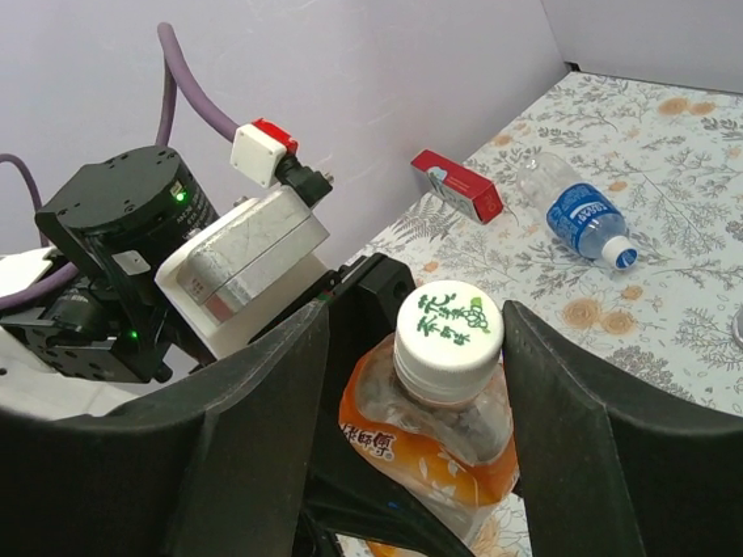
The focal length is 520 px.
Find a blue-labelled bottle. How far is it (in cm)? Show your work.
Location: (585, 222)
Edge pixels: (556, 235), (599, 193)
Size in pixels = √((599 − 556)² + (235 − 193)²) = 60 px
True size ≈ 6.6 cm
Depth = focal length × true size ÷ size in pixels = 520 × 6.6 ÷ 60 = 57.2 cm
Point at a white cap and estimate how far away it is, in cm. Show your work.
Location: (448, 337)
Edge pixels: (439, 402), (457, 280)
Size in pixels = √((457 − 439)² + (402 − 280)²) = 123 px
True size ≈ 3.4 cm
Depth = focal length × true size ÷ size in pixels = 520 × 3.4 ÷ 123 = 14.4 cm
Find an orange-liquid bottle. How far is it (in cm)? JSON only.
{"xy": [425, 412], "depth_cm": 16.5}
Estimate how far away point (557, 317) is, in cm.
55.7
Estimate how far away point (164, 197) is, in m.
0.213
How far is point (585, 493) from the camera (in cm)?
7.4
